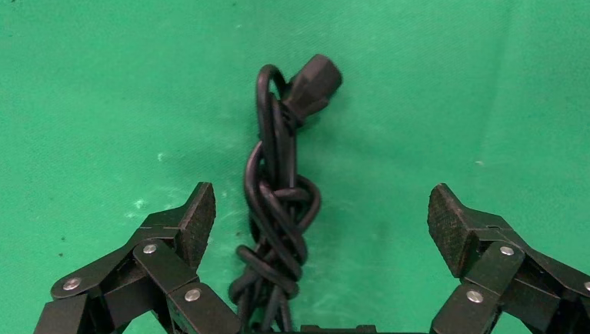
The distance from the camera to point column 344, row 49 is 207 mm.
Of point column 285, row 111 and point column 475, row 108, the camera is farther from point column 475, row 108.
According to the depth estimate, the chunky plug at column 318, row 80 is 184 mm from the camera.
